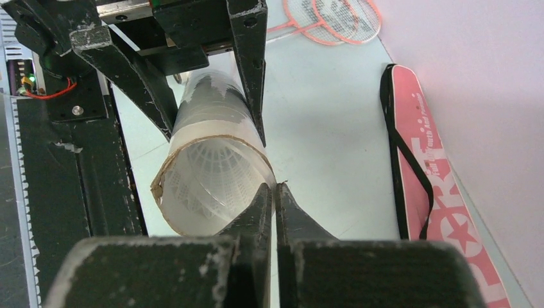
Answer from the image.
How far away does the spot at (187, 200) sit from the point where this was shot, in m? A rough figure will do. Its depth is about 0.16 metres.
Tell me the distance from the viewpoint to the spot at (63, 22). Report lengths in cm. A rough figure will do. 33 centimetres or so.
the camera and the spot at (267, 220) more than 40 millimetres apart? Yes
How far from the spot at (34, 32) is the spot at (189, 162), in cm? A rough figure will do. I get 32 centimetres.
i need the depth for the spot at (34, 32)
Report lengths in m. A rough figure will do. I'd estimate 0.32 metres.
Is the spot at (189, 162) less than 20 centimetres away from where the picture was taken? Yes
